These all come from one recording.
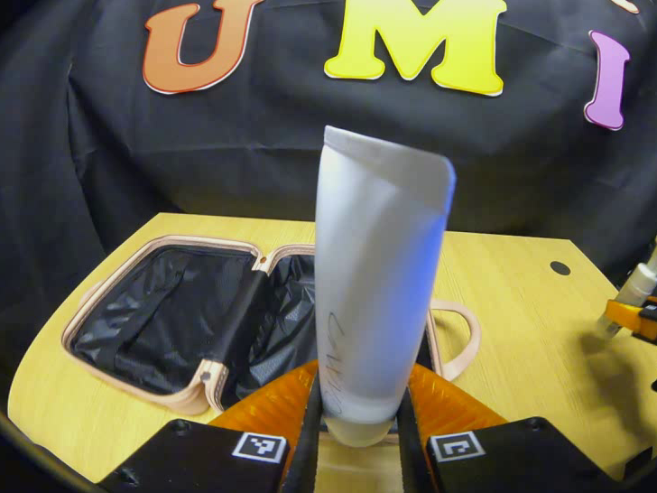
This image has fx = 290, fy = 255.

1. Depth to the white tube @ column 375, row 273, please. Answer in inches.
Approximately 2.5 inches
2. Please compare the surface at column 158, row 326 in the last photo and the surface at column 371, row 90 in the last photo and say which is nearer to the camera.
The surface at column 158, row 326 in the last photo
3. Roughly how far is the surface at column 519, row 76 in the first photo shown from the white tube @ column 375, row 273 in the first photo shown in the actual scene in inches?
Approximately 23.6 inches
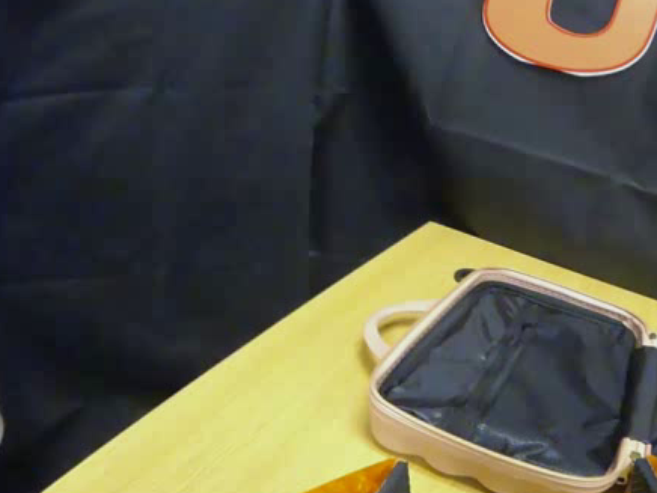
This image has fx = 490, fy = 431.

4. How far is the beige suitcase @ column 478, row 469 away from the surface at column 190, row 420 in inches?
Approximately 9.7 inches
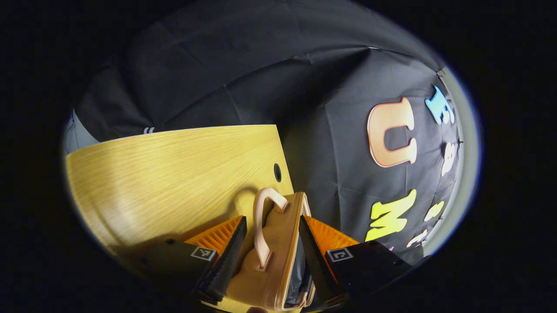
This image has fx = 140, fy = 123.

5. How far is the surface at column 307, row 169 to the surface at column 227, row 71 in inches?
Approximately 16.6 inches
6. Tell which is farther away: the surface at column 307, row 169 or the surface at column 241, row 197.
The surface at column 307, row 169
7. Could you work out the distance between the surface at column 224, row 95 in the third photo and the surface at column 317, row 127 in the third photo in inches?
Approximately 12.2 inches
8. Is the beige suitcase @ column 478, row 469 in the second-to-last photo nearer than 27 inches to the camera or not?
Yes
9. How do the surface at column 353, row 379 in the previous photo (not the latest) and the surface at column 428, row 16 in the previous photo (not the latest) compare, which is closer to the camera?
The surface at column 353, row 379 in the previous photo (not the latest)
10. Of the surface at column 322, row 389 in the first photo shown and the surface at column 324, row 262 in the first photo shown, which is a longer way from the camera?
The surface at column 322, row 389 in the first photo shown
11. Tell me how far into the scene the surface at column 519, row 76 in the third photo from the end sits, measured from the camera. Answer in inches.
Approximately 14.4 inches
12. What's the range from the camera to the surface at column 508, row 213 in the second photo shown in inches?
Approximately 26.5 inches
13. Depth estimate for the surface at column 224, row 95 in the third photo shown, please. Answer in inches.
Approximately 14.6 inches
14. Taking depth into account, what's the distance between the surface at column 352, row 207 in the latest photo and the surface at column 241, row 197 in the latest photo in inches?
Approximately 18.0 inches
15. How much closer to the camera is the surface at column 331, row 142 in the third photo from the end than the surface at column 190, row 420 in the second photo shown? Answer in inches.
12.7 inches
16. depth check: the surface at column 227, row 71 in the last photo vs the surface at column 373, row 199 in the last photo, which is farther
The surface at column 373, row 199 in the last photo
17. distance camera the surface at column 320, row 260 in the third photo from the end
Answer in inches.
Approximately 3.0 inches
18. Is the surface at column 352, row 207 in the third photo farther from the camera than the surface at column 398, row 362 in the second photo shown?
Yes
